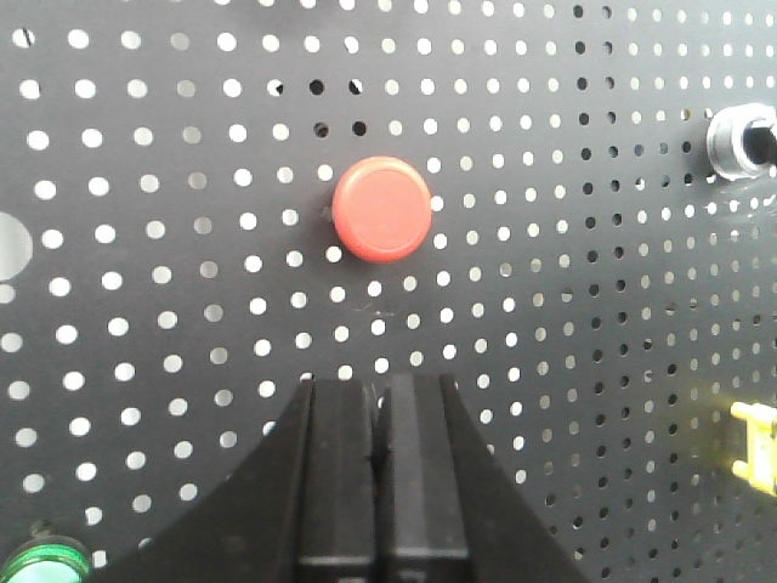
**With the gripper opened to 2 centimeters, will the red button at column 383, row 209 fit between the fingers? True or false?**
false

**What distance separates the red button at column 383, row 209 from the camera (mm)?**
Maybe 225 millimeters.

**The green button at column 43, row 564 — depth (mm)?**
Close to 201 millimeters.

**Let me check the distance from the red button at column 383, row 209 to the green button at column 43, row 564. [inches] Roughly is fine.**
About 7 inches.

